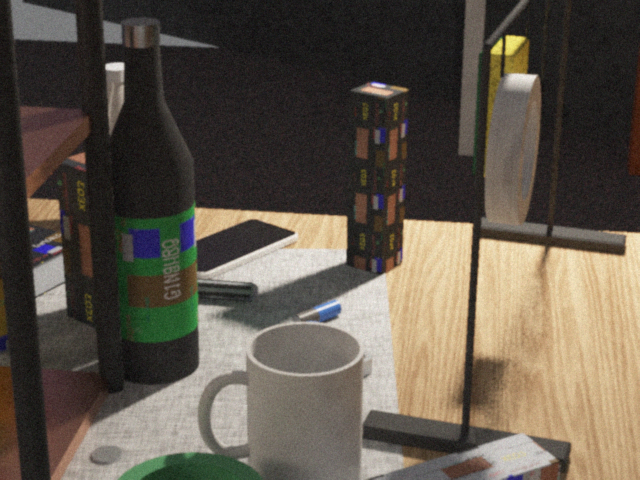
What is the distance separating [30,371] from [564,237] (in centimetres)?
69.2

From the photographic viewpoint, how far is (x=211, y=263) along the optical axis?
1.313m

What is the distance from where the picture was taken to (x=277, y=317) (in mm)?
1217

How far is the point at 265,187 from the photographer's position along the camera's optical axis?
12.994 ft

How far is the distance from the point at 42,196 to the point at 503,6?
1780mm

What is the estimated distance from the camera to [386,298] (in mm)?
1258

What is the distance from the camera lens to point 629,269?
1.329m

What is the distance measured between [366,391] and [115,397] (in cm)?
20.9

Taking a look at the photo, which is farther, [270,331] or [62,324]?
[62,324]

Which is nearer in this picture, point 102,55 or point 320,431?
point 320,431

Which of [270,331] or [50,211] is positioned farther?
[50,211]

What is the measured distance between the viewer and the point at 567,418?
1049 mm

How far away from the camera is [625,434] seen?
3.367 ft

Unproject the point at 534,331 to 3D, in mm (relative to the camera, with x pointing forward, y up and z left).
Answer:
(1195, -84, -198)

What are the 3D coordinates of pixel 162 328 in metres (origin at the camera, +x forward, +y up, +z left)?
(1.076, -0.073, 0.131)

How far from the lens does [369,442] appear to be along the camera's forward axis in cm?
101.1

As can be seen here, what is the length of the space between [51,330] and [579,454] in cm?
49.1
